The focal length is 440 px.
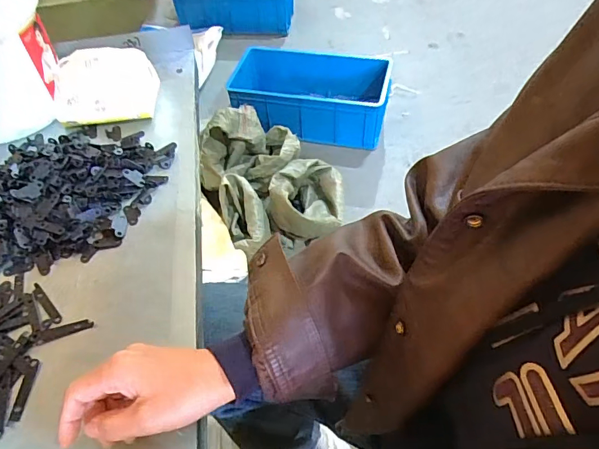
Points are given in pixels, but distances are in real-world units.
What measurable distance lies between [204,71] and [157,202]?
171.2 centimetres

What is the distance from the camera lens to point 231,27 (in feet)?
7.21

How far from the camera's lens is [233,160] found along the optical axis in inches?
59.23

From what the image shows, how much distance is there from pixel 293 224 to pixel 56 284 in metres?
0.92

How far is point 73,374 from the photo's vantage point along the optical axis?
36.6 cm

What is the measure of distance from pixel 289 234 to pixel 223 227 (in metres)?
0.21

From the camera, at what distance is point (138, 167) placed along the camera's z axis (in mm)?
503

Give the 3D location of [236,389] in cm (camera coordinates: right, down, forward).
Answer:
(-4.4, 11.3, 29.9)

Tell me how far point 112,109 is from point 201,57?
1.58 metres

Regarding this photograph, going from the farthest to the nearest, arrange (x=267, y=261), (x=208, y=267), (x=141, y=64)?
(x=208, y=267) → (x=141, y=64) → (x=267, y=261)

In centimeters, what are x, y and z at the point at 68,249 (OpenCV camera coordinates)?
(-23.8, 2.6, 44.2)

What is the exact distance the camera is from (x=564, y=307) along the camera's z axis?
7.69 inches

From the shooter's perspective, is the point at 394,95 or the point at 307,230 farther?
the point at 394,95

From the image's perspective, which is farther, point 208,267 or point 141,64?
point 208,267

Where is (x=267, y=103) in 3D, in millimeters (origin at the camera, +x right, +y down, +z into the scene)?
(-120, -443, 1596)

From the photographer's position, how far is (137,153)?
20.57 inches

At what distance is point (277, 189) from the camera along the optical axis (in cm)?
131.6

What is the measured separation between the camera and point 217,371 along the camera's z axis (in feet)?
0.98

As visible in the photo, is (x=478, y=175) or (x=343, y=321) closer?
(x=478, y=175)

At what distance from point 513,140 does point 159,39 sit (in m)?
0.58

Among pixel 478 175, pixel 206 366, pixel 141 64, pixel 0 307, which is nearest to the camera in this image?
pixel 478 175

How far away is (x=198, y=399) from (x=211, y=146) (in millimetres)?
1217

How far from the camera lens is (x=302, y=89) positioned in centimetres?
180.4
